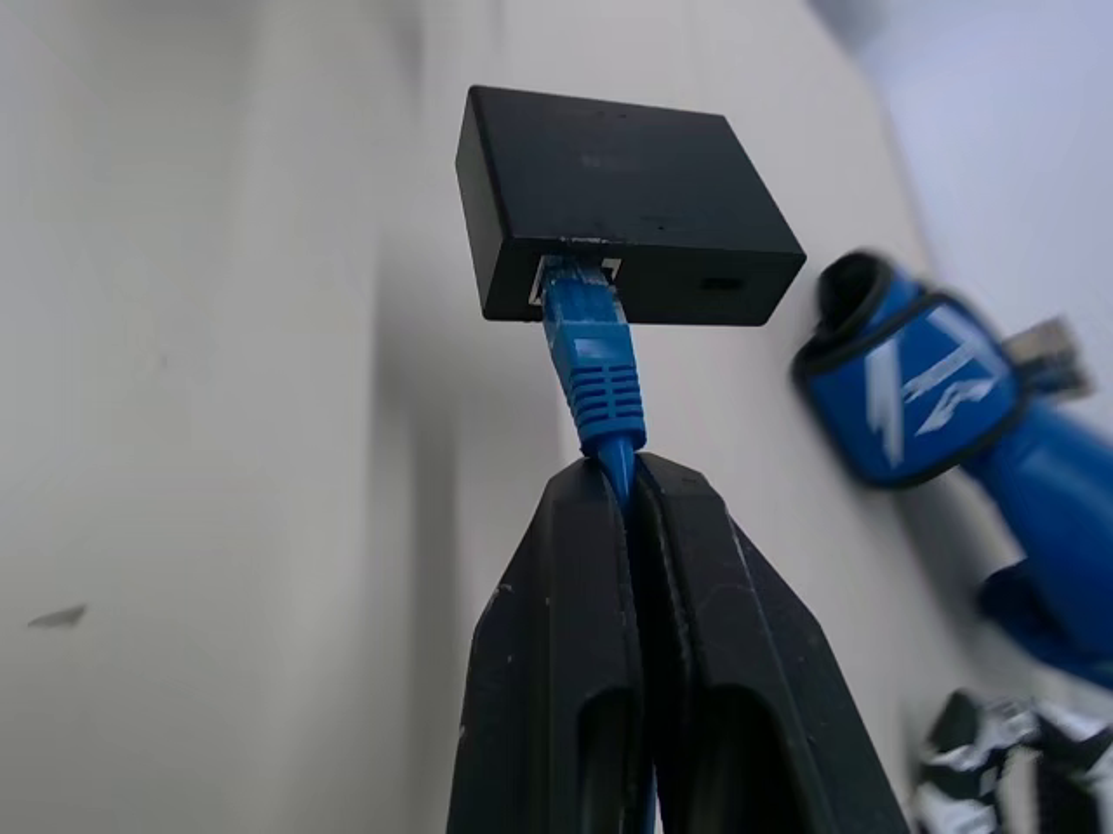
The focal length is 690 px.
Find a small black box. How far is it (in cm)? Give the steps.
Position in the image: (654, 191)
Edges: (464, 203), (778, 209)
Size in the image = √((778 − 464)² + (209 − 203)²) = 314 px
Real size ≈ 5.9 cm
Distance = focal length × real size ÷ size in the image = 690 × 5.9 ÷ 314 = 13.0 cm
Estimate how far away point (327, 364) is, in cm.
15.5
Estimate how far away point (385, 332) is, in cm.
16.7
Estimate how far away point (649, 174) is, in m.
0.13
